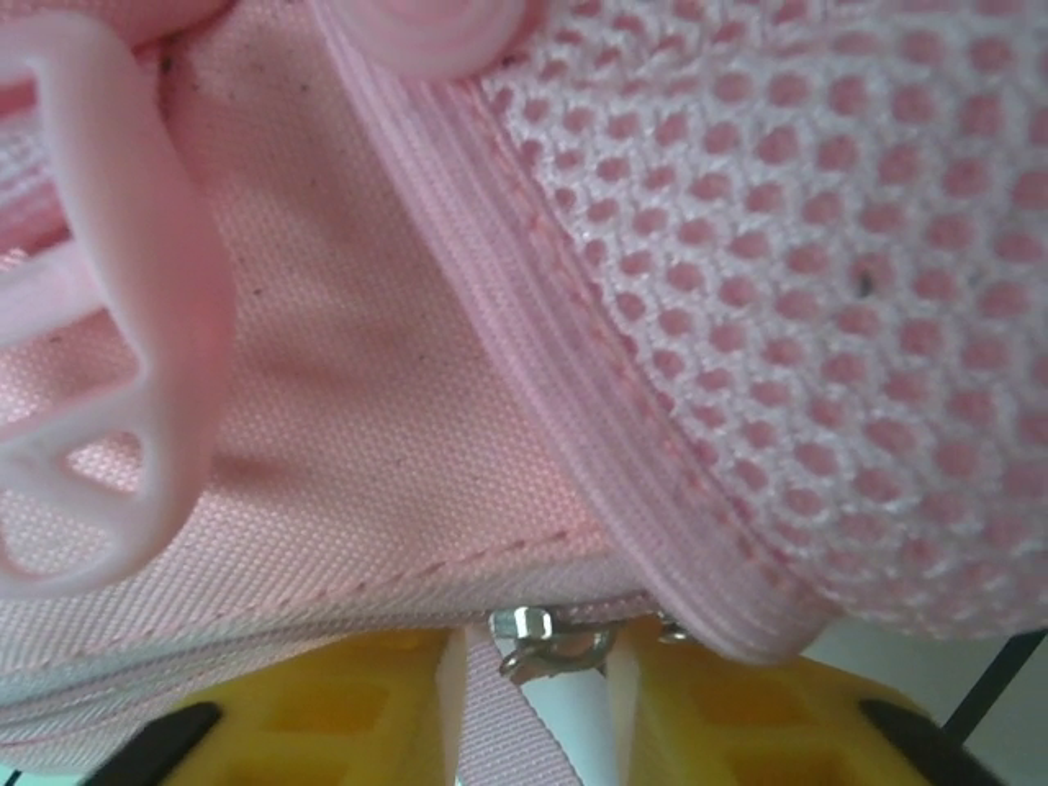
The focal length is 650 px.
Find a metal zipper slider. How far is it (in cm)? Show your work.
Pixel: (551, 647)
Edge pixels: (515, 646), (616, 625)
Apparent size = √((616 - 515)² + (646 - 625)²) = 103 px
True size ≈ 1.3 cm
Distance = focal length · true size / apparent size = 650 · 1.3 / 103 = 8.2 cm
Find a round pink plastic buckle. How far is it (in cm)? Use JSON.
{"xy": [431, 40], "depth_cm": 5.8}
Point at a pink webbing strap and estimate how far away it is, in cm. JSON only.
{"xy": [511, 749], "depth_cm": 10.7}
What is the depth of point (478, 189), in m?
0.061
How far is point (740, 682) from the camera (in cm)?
7.0
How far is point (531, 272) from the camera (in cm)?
6.1
